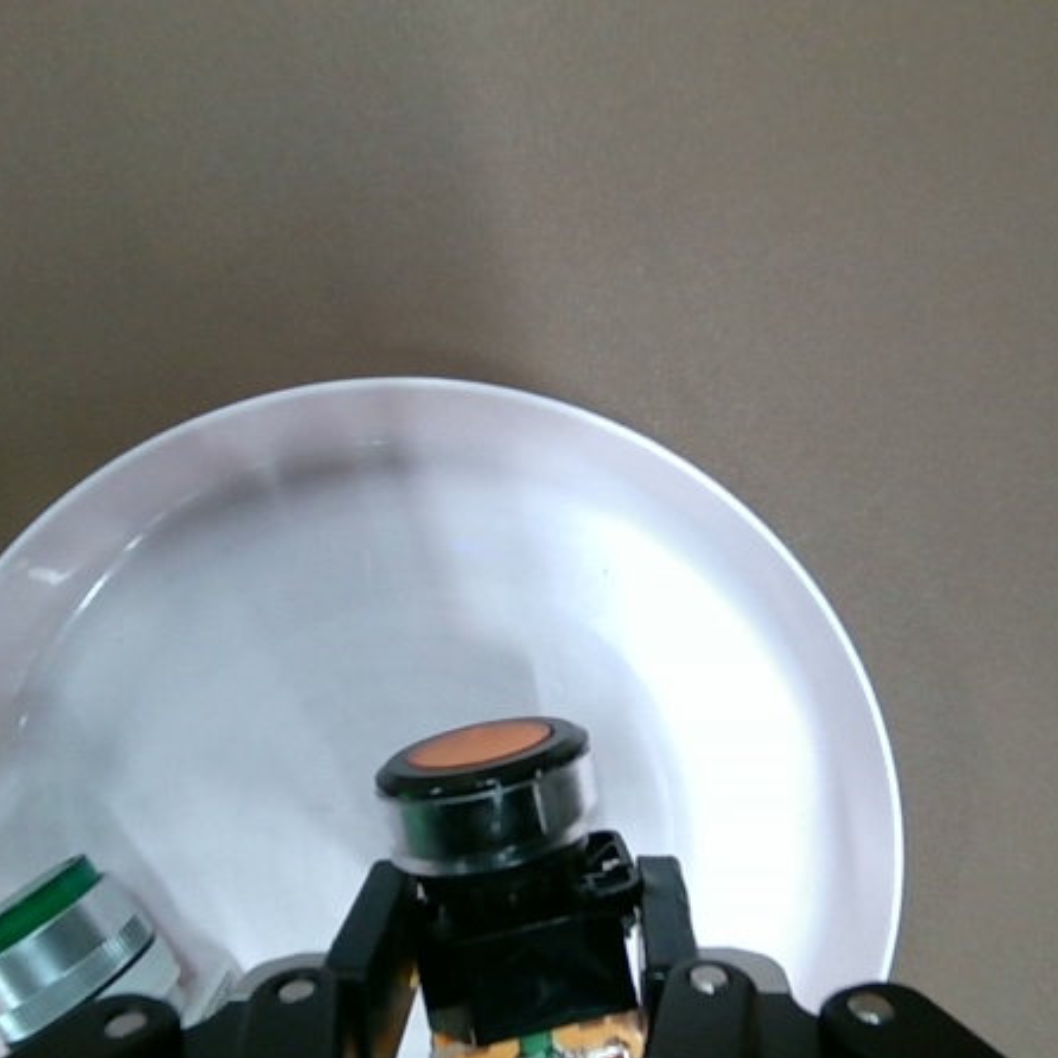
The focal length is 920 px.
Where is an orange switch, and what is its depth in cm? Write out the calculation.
Position in the image: (489, 798)
Edges: (421, 948), (634, 915)
Size in the image = √((634 − 421)² + (948 − 915)²) = 216 px
Real size ≈ 3.3 cm
Depth = focal length × real size / size in the image = 920 × 3.3 / 216 = 14.1 cm
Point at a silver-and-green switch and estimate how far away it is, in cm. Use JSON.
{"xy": [55, 952], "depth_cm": 15.3}
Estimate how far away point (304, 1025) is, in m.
0.11
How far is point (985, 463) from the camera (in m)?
0.19
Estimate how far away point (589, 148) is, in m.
0.18
